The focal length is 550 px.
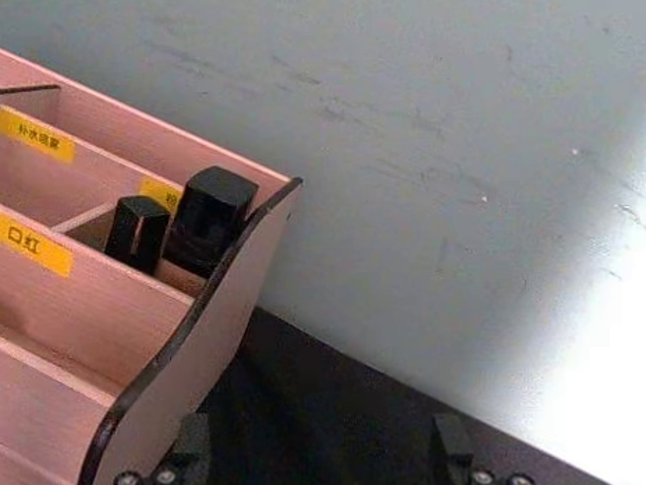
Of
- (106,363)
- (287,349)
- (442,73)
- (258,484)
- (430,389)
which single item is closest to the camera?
(106,363)

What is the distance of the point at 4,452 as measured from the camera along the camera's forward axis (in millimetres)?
206

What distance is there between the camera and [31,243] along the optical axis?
0.241 metres

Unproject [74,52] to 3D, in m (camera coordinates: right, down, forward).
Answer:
(-0.195, -0.149, 0.423)

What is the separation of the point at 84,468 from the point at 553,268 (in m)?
0.323

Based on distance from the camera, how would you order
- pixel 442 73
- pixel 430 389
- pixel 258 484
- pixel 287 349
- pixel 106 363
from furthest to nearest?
pixel 430 389 → pixel 287 349 → pixel 442 73 → pixel 258 484 → pixel 106 363

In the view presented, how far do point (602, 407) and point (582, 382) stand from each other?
0.081ft

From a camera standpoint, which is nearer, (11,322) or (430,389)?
(11,322)

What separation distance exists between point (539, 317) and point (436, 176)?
0.127 metres

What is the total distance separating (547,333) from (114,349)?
30.2 centimetres

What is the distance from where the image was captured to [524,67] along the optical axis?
352mm

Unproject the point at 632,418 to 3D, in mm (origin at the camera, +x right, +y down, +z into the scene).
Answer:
(226, 129, 407)

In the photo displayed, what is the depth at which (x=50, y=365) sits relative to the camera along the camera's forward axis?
0.193 m

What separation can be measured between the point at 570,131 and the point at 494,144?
0.045 meters

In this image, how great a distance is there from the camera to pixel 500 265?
0.395 m

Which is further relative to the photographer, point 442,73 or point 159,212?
point 442,73

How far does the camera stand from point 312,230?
422 mm

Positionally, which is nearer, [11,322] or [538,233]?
[11,322]

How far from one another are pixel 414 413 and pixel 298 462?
112 millimetres

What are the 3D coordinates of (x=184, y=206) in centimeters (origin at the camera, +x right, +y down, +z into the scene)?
(-6.2, -1.6, 24.1)

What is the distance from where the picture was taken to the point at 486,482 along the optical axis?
0.136m

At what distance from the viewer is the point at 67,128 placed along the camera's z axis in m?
0.344

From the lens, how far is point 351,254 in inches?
16.52
